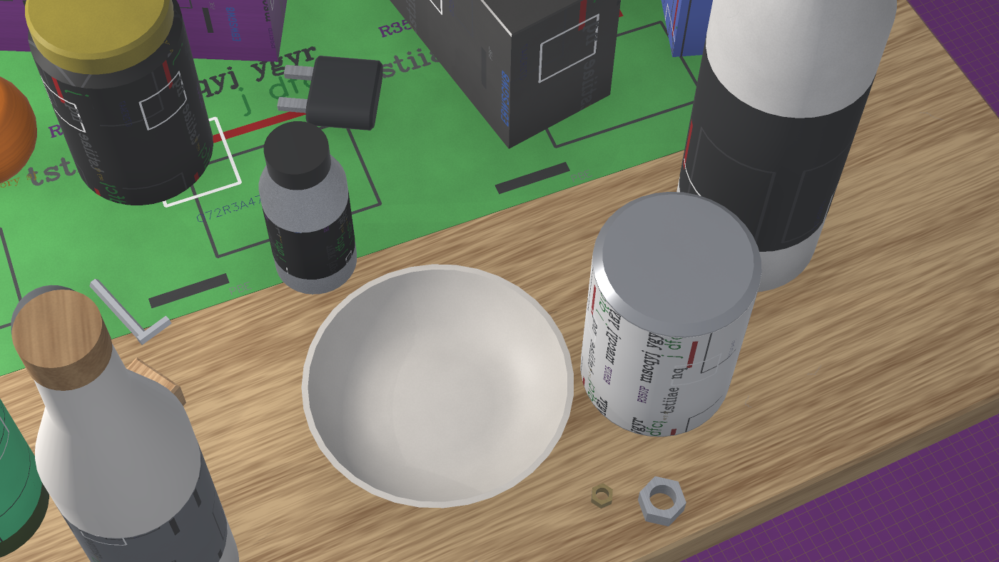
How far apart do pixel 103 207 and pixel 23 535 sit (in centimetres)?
18.5

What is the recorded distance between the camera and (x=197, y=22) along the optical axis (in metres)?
0.85

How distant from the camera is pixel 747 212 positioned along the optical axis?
744mm

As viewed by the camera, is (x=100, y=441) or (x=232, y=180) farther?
(x=232, y=180)

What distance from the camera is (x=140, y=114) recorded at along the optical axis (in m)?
0.76

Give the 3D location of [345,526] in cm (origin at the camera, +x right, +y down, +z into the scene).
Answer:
(-7.2, 11.5, 74.0)

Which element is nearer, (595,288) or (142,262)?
(595,288)

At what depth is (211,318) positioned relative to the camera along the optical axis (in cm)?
79.6

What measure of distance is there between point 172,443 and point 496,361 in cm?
22.0

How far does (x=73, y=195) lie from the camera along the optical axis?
0.83 m

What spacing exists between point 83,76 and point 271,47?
0.15m

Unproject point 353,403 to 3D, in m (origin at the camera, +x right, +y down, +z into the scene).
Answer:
(-0.071, 0.059, 0.765)

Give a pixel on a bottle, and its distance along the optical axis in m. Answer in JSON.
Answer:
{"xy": [115, 444], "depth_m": 0.574}

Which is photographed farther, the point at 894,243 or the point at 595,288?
the point at 894,243

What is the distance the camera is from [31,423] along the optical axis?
765 mm

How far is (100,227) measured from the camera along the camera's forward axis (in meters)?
0.82

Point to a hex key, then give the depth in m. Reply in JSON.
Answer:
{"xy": [126, 316], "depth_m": 0.790}

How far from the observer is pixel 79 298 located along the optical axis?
1.757 ft

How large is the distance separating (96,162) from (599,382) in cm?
27.6
